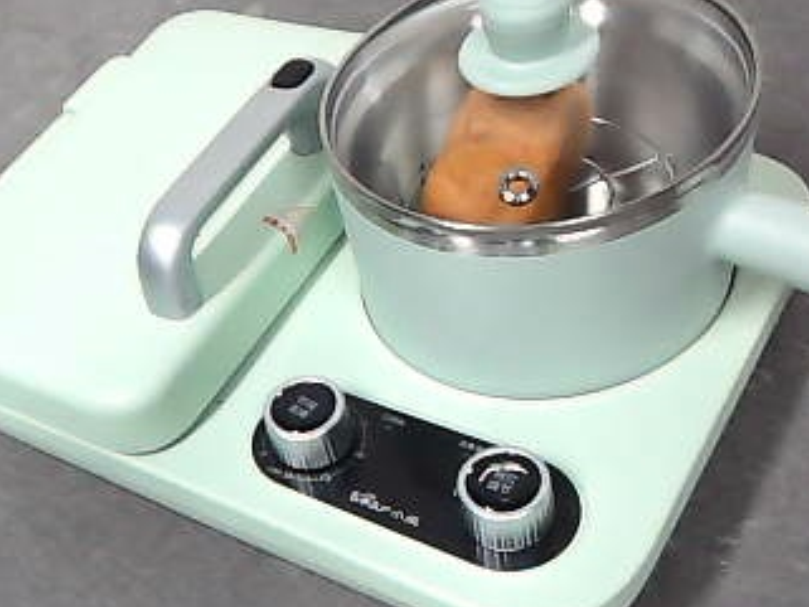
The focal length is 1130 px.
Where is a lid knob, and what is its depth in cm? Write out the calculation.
Location: (530, 44)
Opposite edges: (475, 28), (593, 28)
Span in the image = 593 - 475 = 118 px
Real span ~ 4.2 cm
Distance from the camera = focal length * real span / span in the image = 1130 * 4.2 / 118 = 40.2 cm
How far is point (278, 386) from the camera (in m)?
0.454
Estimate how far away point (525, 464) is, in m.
0.405
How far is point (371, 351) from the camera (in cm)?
47.6
